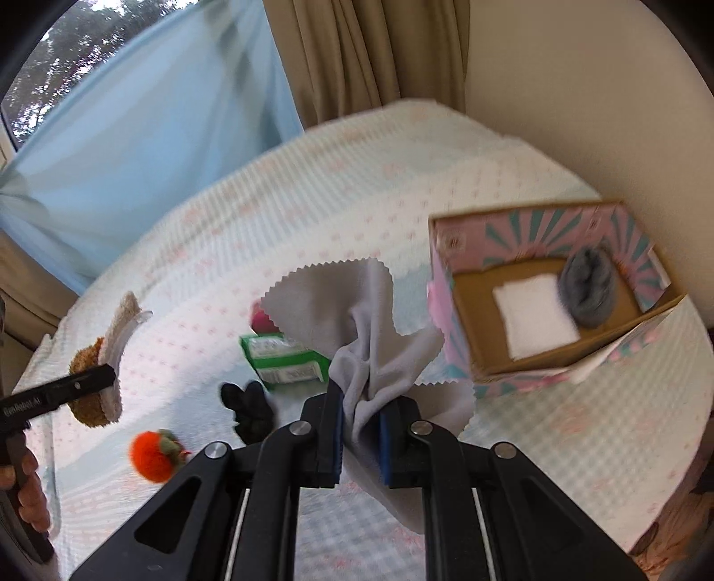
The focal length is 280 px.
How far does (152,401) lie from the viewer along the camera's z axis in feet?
1.089

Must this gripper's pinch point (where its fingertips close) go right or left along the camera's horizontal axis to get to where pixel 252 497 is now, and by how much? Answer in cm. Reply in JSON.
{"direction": "left", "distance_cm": 2.4}

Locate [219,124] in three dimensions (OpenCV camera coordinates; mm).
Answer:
(-447, -580, 668)

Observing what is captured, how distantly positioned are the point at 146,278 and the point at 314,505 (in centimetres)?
57.2

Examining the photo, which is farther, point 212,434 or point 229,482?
point 212,434

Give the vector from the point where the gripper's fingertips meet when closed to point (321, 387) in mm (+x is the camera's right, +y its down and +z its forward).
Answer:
(-42, 58, 173)

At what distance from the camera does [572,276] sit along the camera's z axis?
0.244 metres

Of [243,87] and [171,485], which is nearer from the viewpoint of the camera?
[171,485]

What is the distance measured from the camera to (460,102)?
721 millimetres

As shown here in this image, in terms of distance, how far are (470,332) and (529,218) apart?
17.9 cm

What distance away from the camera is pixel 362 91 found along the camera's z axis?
635mm

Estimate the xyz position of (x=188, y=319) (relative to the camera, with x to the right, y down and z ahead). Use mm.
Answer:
(-285, 25, 402)

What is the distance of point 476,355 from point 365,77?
81.6cm

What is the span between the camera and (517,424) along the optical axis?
23.1cm

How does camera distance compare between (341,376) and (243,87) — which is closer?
(341,376)

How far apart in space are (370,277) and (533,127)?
0.827 m

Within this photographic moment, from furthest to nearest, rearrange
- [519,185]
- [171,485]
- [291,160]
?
[291,160] > [519,185] > [171,485]

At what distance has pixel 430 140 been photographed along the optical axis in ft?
1.755

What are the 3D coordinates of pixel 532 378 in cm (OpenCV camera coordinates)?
(15.1, 6.4, 19.8)

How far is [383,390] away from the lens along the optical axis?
0.091 m

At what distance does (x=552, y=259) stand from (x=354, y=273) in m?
0.336

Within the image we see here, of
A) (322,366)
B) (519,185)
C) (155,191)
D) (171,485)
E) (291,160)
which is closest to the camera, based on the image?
(171,485)

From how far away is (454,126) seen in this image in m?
0.561

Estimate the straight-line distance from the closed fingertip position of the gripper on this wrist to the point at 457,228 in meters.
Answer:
0.217

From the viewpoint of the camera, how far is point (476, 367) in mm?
193

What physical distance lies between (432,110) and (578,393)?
29.33 inches

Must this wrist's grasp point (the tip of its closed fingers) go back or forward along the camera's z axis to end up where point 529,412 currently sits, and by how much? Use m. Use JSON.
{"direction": "forward", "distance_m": 0.103}
